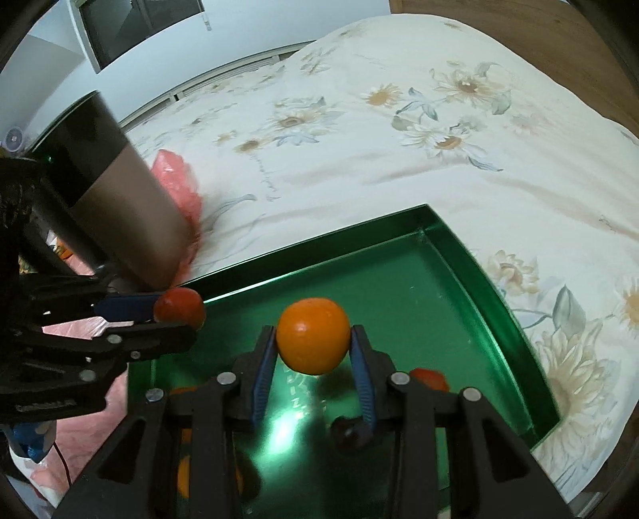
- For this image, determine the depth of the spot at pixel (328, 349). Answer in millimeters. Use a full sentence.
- Along the camera's viewing axis, the spot at pixel (328, 349) is 102 millimeters out.
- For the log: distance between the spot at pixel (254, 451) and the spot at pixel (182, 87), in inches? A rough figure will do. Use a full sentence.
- In the real scene, the spot at pixel (254, 451) and the spot at pixel (182, 87) are separated by 82 inches, point to point.
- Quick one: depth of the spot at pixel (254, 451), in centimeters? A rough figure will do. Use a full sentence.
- The distance between the lens and the spot at pixel (254, 451) is 13 centimeters.
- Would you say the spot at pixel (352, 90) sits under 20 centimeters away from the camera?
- no
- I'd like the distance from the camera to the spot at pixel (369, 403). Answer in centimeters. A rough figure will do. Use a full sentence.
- The spot at pixel (369, 403) is at a depth of 7 centimeters.
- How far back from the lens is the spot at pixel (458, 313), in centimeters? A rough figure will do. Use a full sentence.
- The camera sees the spot at pixel (458, 313) at a depth of 17 centimeters.
